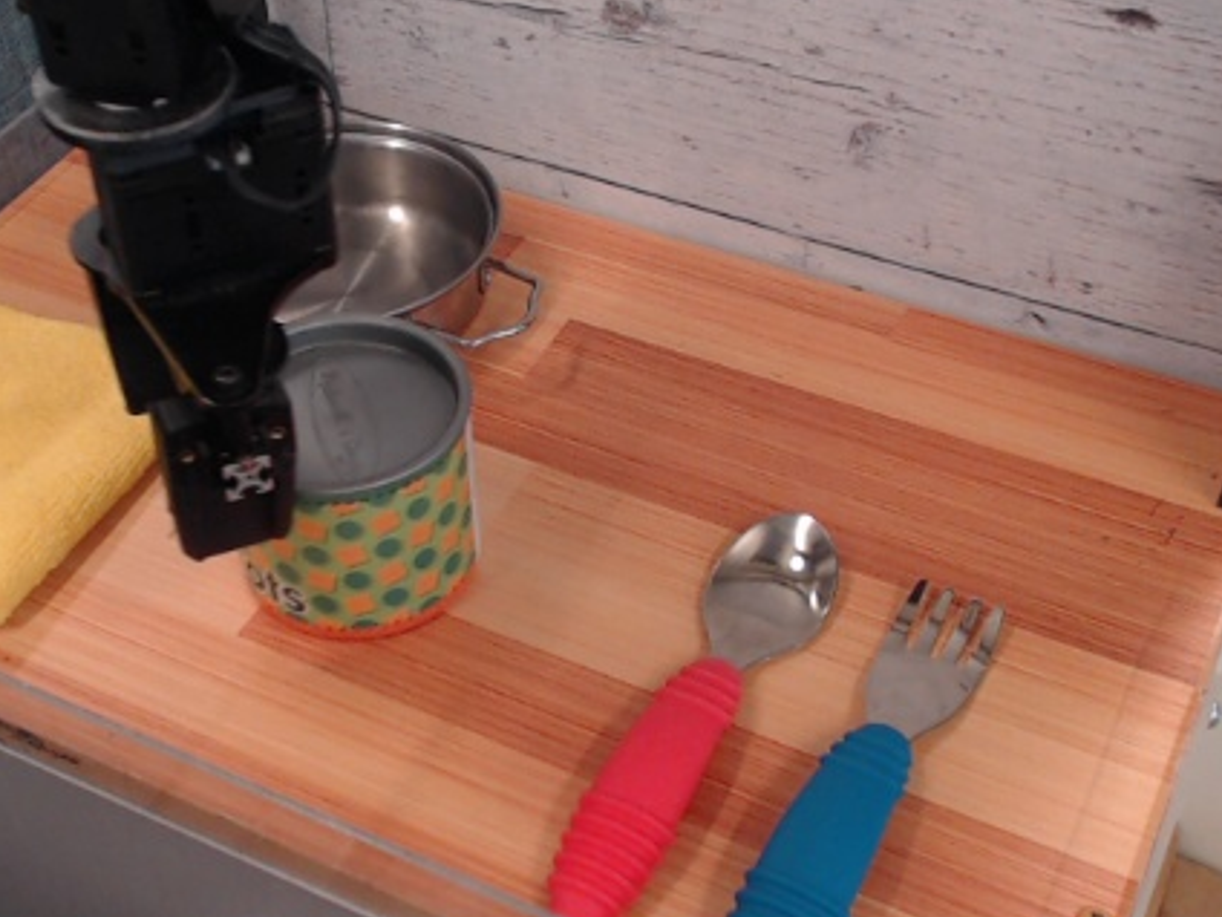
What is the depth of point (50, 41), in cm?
33.8
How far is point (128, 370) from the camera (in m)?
0.44
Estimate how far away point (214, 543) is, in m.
0.41
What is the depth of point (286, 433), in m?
0.38
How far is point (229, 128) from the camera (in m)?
0.35
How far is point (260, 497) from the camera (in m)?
0.40
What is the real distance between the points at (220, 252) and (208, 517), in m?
0.06
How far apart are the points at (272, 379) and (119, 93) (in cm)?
6.9
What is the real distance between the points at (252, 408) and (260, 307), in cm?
2.2
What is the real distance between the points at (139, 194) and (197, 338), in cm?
3.2
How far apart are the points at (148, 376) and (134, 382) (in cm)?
0.4
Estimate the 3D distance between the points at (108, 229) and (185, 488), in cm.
5.8
